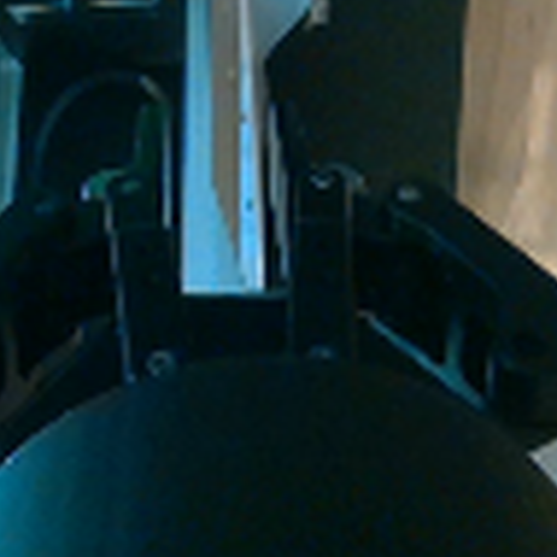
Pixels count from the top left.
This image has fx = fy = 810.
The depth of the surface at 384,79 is 63.3 centimeters.
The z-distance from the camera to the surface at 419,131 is 65.1 centimeters.
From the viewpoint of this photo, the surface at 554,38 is 78.5 centimeters away.
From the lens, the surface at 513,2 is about 76.9 centimeters away.
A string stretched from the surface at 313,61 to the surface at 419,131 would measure 9.6 centimeters.
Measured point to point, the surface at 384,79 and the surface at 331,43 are 4.7 centimeters apart.
